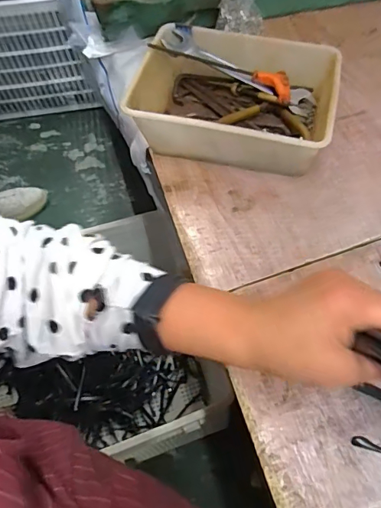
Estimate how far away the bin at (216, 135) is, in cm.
49.1
